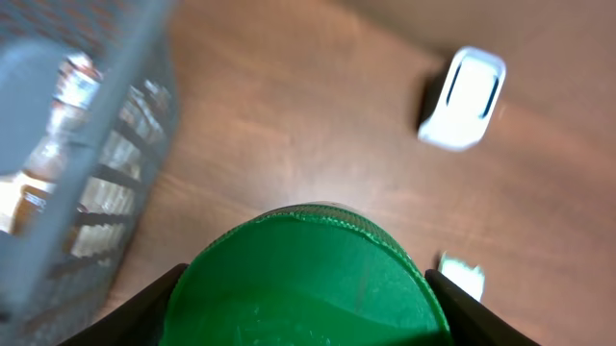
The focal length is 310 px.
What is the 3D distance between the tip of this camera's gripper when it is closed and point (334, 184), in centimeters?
38.5

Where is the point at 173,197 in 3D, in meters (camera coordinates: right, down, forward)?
(-0.186, 0.032, 0.428)

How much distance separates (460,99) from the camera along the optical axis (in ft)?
1.513

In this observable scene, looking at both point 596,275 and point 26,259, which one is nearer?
point 26,259

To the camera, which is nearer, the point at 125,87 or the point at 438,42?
the point at 125,87

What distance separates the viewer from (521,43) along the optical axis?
0.468 metres

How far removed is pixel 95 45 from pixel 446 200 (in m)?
0.539

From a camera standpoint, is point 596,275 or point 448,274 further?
point 596,275

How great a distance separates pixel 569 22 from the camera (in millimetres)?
412

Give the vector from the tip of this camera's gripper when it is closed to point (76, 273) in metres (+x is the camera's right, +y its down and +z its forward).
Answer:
(-0.200, 0.052, 0.171)

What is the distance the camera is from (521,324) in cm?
50.2

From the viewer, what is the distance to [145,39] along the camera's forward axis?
7.06 inches

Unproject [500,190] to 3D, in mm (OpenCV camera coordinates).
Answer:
(329, 29, 535)

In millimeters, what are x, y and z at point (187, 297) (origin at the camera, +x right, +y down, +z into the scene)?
(-28, 28, 71)

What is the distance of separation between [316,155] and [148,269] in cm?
27.9

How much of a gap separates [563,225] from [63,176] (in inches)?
27.76

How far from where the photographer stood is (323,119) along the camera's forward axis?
492 millimetres

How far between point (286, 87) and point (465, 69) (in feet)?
0.876

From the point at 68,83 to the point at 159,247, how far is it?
23.2 cm

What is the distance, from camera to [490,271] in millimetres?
506

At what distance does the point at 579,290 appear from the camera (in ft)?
1.756

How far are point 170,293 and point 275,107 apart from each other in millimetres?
428

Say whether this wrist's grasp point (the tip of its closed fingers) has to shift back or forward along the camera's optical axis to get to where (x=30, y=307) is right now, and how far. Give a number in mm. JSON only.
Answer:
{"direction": "forward", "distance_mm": 69}

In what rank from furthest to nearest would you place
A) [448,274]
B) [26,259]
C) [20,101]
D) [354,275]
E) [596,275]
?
[596,275], [448,274], [20,101], [26,259], [354,275]

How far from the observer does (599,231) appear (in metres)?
0.564

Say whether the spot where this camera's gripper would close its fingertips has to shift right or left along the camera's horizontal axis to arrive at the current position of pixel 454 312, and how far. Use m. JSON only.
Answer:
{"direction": "right", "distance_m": 0.033}

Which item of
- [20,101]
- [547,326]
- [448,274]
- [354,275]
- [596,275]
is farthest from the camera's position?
[596,275]
